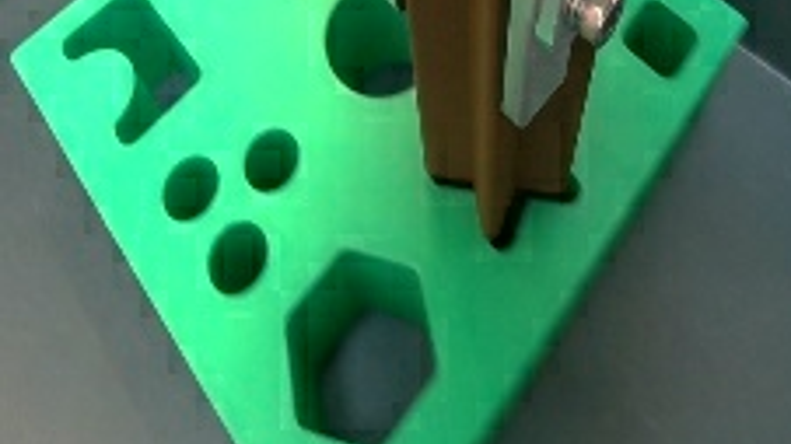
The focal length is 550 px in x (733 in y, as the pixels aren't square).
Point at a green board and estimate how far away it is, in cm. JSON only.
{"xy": [246, 138], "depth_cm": 21.8}
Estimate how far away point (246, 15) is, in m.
0.244
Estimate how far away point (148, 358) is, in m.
0.234
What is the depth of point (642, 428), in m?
0.218
